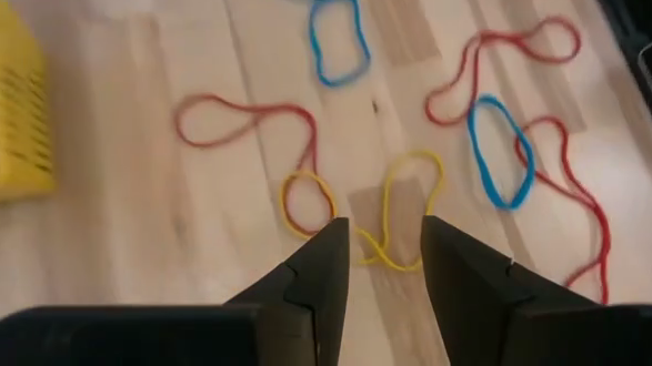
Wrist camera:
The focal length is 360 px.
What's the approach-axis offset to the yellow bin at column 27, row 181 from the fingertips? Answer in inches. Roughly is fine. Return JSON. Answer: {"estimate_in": 2}
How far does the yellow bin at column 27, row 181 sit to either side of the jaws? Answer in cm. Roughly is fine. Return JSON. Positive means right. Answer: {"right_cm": -17}
